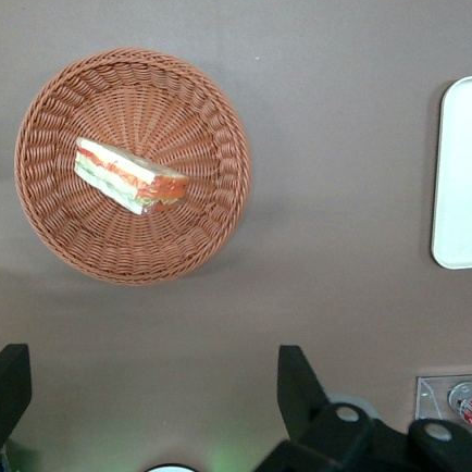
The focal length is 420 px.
(1) Width across the basket, please.
[A] 0.29 m
[B] 0.18 m
Solution: [A]
(2) Estimate, in the real 3D scene, the distance from the basket @ (54, 222) to the sandwich @ (128, 175).
[A] 0.11 m
[B] 0.15 m
Solution: [B]
(3) Please tell me the depth of the basket as seen from the camera.
[A] 0.56 m
[B] 0.30 m
Solution: [A]
